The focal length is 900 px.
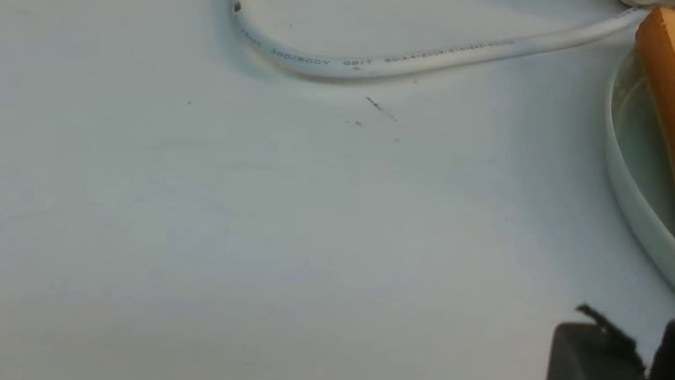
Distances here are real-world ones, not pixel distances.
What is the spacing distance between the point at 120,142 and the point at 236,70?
0.178 ft

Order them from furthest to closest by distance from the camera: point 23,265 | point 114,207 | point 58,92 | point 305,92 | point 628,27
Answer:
point 628,27 → point 305,92 → point 58,92 → point 114,207 → point 23,265

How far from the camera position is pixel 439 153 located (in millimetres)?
300

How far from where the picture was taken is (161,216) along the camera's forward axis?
0.834 feet

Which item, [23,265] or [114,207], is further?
[114,207]

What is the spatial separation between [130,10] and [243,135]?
0.233 ft

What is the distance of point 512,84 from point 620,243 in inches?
2.98

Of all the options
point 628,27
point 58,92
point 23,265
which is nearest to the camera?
point 23,265

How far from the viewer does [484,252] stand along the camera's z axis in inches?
10.80

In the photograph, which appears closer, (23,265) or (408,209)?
(23,265)

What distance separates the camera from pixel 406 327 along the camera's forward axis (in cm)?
24.8

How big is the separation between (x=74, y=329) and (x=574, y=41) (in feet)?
0.762

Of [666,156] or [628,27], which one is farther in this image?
[628,27]

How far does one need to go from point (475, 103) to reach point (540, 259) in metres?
0.070

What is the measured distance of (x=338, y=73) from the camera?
313mm

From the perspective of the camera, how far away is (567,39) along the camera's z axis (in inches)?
14.24

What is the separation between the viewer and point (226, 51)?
31.2cm

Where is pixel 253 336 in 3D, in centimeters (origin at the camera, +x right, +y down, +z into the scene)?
(-2.2, 3.8, 23.4)

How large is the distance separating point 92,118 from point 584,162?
16.5 cm

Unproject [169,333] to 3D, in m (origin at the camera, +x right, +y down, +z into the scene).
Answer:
(-0.043, 0.036, 0.229)

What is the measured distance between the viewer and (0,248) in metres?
0.234

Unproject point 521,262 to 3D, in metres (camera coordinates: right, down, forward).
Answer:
(0.055, 0.021, 0.275)

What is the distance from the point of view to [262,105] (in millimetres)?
296
